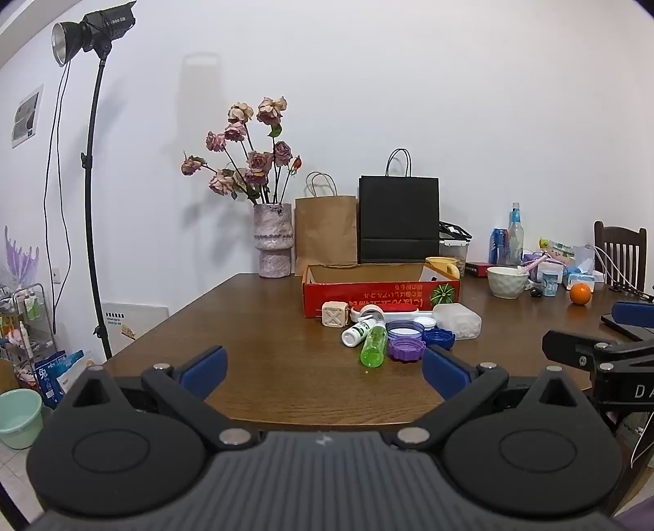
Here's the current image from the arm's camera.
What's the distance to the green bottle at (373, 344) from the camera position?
I'd say 40.8cm.
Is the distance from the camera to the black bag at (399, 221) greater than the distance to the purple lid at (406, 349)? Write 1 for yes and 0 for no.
1
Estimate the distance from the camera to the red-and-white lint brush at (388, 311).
The camera is 55.0cm from the red-and-white lint brush at (388, 311).
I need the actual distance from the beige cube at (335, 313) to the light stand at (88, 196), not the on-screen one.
Roughly 85.4cm.
